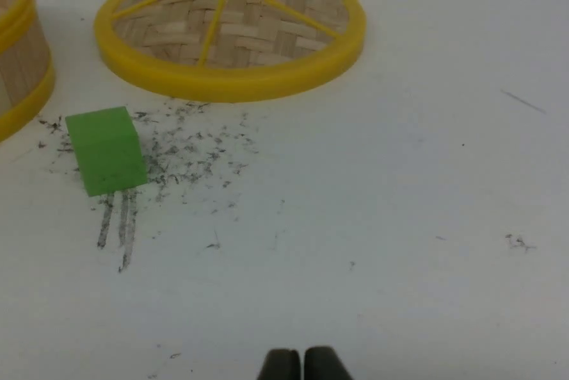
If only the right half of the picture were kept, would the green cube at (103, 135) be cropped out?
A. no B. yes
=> B
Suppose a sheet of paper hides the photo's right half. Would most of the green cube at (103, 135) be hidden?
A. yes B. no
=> B
